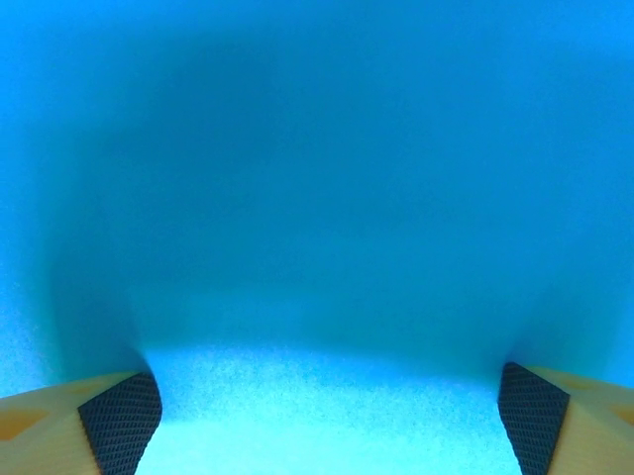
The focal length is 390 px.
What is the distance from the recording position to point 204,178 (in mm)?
75

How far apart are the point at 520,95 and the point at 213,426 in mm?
99

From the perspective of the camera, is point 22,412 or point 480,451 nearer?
point 22,412

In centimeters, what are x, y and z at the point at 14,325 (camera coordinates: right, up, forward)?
(-6.6, -1.8, 8.3)

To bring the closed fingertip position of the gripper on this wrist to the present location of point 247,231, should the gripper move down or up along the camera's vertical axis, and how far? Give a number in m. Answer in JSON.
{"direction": "up", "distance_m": 0.037}

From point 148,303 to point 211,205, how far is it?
2.6cm

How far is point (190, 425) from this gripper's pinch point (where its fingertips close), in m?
0.03

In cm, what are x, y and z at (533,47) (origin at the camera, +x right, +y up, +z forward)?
(3.9, 3.5, 6.9)

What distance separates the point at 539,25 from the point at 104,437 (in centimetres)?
11.3

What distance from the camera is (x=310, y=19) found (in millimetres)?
66

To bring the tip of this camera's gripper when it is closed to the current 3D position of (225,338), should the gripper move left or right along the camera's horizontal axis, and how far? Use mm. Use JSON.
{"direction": "left", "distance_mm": 22}

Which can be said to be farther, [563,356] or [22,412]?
[563,356]

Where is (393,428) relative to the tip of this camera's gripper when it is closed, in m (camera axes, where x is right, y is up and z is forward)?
(0.017, -0.012, 0.003)

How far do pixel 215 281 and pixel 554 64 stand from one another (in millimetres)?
77

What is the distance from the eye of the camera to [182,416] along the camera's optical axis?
93mm

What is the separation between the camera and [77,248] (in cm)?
7.8

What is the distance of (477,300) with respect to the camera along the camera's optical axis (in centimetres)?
8.5

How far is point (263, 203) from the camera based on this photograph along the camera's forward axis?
77mm

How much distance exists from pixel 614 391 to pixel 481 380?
0.03 meters

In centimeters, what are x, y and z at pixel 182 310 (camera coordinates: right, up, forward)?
(-2.9, -1.5, 8.4)

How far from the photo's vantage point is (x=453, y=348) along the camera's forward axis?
8.9 centimetres

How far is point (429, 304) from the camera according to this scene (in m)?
0.09

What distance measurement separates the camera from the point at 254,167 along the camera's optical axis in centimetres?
7.4

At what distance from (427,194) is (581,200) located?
0.03 metres
